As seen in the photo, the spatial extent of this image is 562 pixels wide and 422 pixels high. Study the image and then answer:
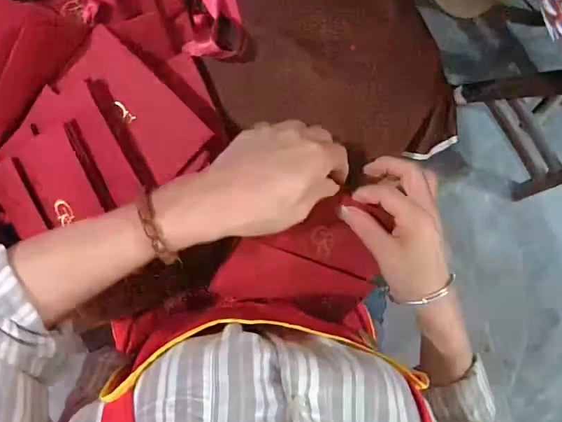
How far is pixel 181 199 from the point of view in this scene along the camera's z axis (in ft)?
0.82

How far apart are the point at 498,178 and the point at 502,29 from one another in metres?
0.38

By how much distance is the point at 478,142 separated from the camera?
0.89 meters

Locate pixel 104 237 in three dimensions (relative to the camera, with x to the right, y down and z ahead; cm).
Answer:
(-10.4, 1.7, 24.1)

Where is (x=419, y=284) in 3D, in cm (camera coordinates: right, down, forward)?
(11.1, 5.8, 32.6)

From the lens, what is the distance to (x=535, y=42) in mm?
896

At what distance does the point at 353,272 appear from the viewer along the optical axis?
1.287 ft

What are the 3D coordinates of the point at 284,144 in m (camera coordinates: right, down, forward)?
(0.003, -0.043, 0.275)

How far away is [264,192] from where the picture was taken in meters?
0.26

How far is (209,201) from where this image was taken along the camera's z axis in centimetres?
25.3

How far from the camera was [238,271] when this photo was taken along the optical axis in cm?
37.9

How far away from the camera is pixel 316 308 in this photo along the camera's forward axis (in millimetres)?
402

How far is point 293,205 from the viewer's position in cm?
27.3
